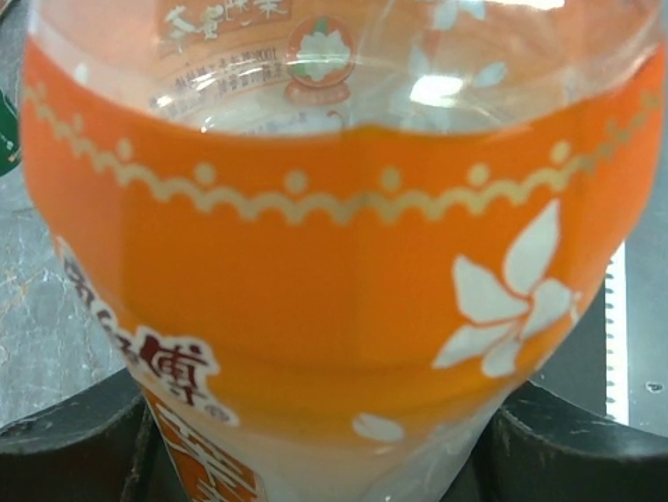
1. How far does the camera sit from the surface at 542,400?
0.090 m
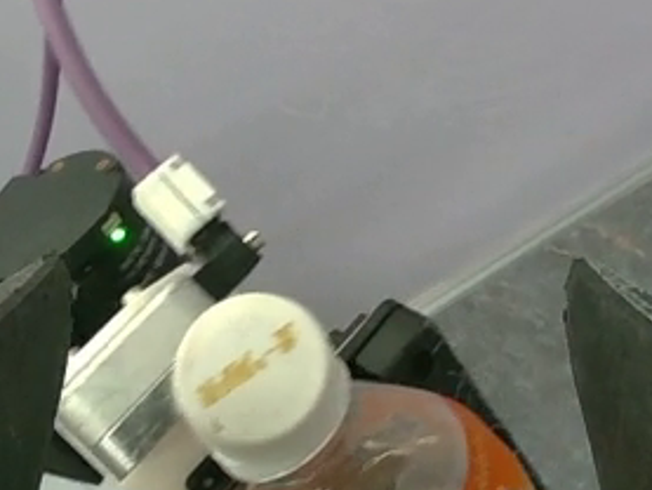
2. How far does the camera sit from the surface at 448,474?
0.187 m
